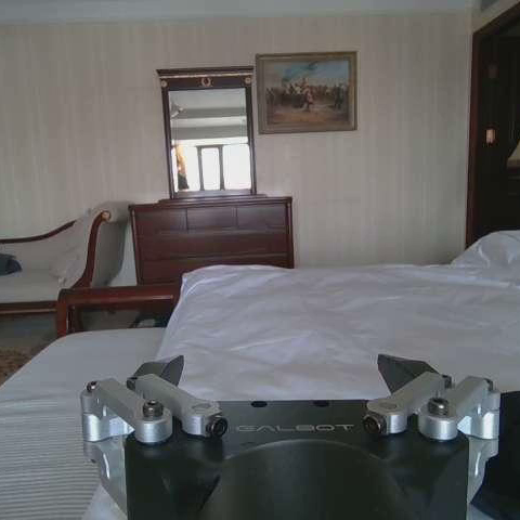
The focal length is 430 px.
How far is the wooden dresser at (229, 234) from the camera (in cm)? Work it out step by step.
Real size ≈ 111.2 cm
Edge pixels: (134, 245), (291, 227)
Size in the image = √((291 - 134)² + (245 - 227)²) = 158 px
Depth = focal length · real size / size in the image = 430 · 111.2 / 158 = 302.6 cm
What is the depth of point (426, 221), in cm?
356.2
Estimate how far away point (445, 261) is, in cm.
362.7
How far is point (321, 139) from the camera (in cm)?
340.2
